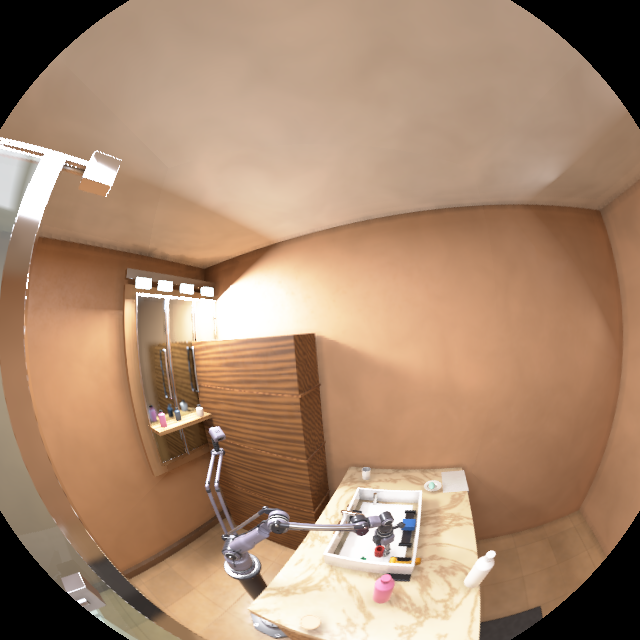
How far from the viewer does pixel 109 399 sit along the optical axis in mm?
986

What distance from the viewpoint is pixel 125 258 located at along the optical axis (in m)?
1.193

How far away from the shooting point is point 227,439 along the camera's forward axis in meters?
1.425

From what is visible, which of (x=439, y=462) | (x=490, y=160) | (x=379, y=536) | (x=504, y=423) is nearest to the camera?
(x=379, y=536)

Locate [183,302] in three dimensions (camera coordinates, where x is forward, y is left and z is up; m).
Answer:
(1.542, 1.076, 0.138)

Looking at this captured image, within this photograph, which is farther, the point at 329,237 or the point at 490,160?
the point at 329,237

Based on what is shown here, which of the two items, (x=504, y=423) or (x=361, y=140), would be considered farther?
(x=504, y=423)

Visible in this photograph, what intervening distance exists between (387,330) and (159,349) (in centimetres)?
155.0

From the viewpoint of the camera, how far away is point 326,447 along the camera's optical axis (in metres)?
1.431

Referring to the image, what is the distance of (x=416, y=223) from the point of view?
1216mm

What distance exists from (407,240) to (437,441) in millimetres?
1271

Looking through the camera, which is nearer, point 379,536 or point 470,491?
point 379,536

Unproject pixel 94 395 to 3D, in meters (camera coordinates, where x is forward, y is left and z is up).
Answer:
(0.883, 1.492, -0.500)

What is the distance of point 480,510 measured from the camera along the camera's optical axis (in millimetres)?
925

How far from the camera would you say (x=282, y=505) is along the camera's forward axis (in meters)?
1.236

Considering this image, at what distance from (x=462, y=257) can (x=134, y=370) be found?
2228 mm

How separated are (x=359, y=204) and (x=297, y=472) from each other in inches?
65.31

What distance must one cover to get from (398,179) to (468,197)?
498mm

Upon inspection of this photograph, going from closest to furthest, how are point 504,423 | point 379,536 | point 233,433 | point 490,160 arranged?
1. point 379,536
2. point 490,160
3. point 504,423
4. point 233,433

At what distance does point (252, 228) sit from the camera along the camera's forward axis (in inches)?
52.29

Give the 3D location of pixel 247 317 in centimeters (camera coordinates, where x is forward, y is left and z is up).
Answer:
(171.3, 57.3, 2.0)

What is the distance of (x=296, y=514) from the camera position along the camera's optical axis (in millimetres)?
1190

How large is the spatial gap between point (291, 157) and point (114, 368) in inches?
66.11
